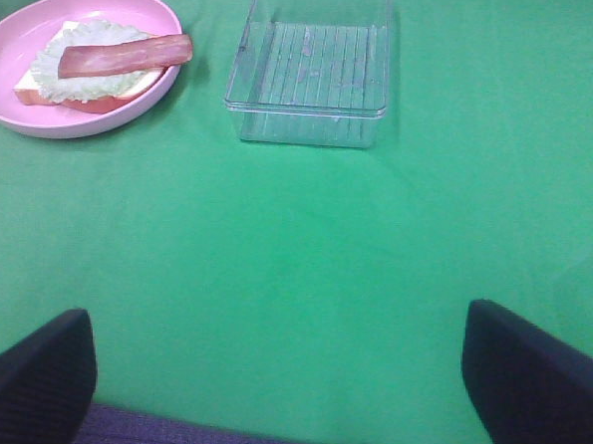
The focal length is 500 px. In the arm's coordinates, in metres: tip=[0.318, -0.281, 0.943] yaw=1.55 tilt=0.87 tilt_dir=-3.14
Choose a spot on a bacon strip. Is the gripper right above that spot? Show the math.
Bacon strip: pixel (82, 61)
Where the gripper would land: (276, 428)
Gap right in the picture ~ -0.166 m
Gap up in the picture ~ 0.297 m
Picture right, in the arm's axes = (cos(yaw), sin(yaw)) = (cos(1.55), sin(1.55)) = (0.021, 1.000)
Picture up, in the arm's axes = (-sin(yaw), cos(yaw)) = (-1.000, 0.021)
Move = gap right * picture right + gap up * picture up = -0.166 * (0.021, 1.000) + 0.297 * (-1.000, 0.021) = (-0.300, -0.160) m
Target = tip + move = (0.318, -0.281) + (-0.300, -0.160) = (0.018, -0.441) m
Length of the move = sqrt((-0.300)**2 + (-0.160)**2) = 0.340 m
Lined up (within 0.02 m)? 0.340 >= 0.02, so no
